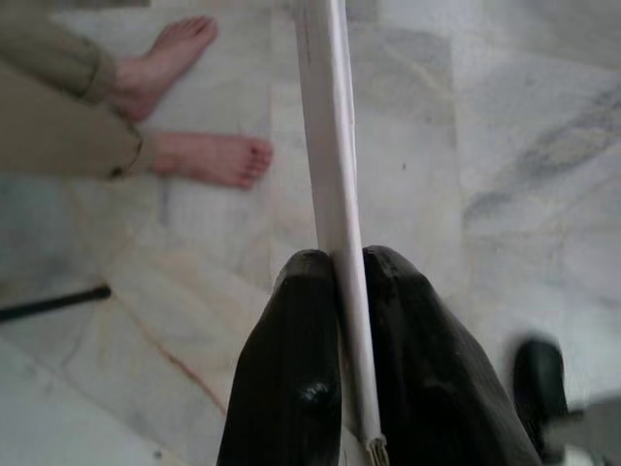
Prompt: Is the point at (267, 221) at less than 30 centimeters from the camera? (Y/N)
Response: N.

Prompt: How far do you reckon the point at (232, 259) is from the point at (520, 315) (centimeters)? Answer in a sentence.
Response: Between the point at (232, 259) and the point at (520, 315), the distance is 48.7 centimeters.

Prompt: What depth does the camera see the point at (232, 259) at (centimeters)? Tell me briefly.
Response: The depth at the point at (232, 259) is 68.7 centimeters.

